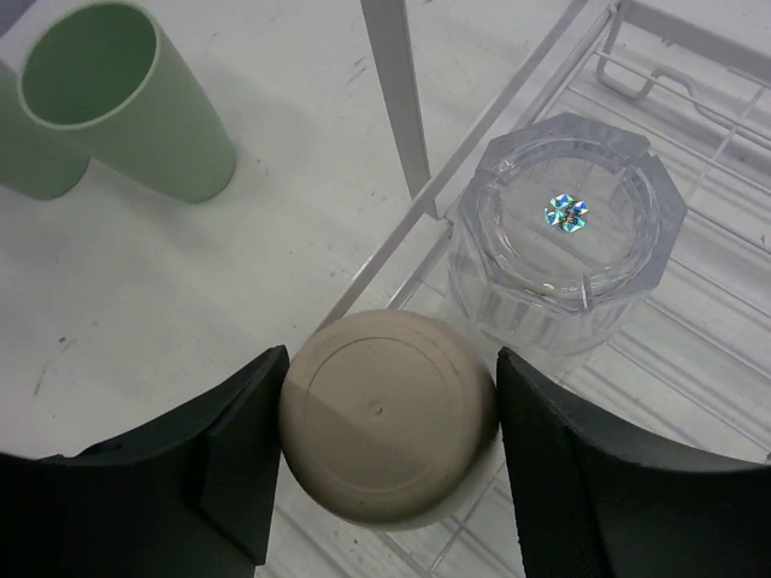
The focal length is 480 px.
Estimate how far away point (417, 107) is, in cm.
14.2
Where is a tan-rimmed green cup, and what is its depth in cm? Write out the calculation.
Pixel: (105, 81)
Edges: (102, 161), (171, 44)
Size in pixels = √((171 - 102)² + (161 - 44)²) = 136 px
True size ≈ 7.1 cm
Depth = focal length · true size / size in pixels = 480 · 7.1 / 136 = 25.1 cm
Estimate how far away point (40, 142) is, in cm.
31.0
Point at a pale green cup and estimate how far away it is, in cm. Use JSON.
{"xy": [41, 167], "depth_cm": 32.0}
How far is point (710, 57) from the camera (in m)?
0.246
